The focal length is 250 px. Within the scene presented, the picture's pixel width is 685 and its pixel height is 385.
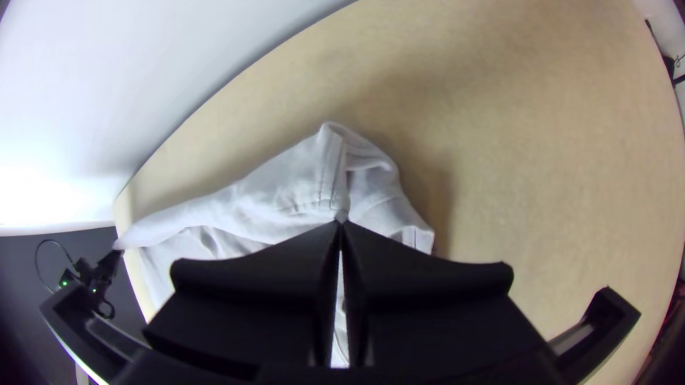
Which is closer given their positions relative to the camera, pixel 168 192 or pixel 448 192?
pixel 448 192

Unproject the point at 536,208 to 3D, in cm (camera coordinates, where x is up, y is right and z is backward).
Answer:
(-2.8, 12.0, -11.4)

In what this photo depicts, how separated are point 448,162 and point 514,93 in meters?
0.063

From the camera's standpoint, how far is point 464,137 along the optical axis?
13.5 centimetres

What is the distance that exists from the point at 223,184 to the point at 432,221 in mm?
197

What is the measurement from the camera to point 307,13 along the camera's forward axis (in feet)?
0.647

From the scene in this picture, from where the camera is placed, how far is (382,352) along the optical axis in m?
0.028

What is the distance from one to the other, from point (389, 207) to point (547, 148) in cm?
10.8

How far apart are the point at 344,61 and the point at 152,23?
176mm

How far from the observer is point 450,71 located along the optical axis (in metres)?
0.137

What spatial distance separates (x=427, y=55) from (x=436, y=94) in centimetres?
2.8

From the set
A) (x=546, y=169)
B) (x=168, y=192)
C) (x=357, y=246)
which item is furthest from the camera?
(x=168, y=192)

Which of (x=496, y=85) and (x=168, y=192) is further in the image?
(x=168, y=192)

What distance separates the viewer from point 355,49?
0.165 metres

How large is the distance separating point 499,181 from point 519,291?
0.262 ft

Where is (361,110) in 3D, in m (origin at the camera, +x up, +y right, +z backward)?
(0.035, 0.014, -0.164)

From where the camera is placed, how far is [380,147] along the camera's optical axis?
0.157 metres

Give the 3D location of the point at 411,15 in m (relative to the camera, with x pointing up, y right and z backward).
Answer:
(0.105, 0.050, -0.146)

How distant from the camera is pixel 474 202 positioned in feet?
0.434

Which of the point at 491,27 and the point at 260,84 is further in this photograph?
the point at 260,84

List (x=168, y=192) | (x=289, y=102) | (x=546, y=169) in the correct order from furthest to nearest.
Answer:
(x=168, y=192) → (x=289, y=102) → (x=546, y=169)

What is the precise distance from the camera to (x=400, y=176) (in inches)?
5.89

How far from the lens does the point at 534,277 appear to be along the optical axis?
111 millimetres
